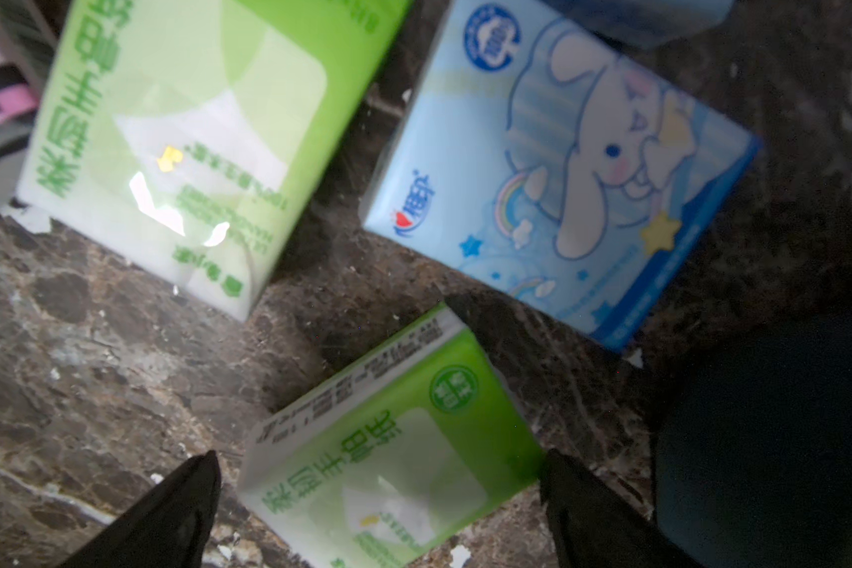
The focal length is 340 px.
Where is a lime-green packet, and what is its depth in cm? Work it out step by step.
Position in the image: (405, 446)
Endpoints: (276, 533), (502, 383)
Size in the image = sqrt((502 - 276)^2 + (533 - 383)^2) = 271 px
Physical size ≈ 7.1 cm
Depth = focal length * physical size / size in the image = 340 * 7.1 / 271 = 8.9 cm
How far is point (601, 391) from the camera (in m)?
0.118
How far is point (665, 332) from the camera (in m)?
0.112
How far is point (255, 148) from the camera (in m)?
0.066
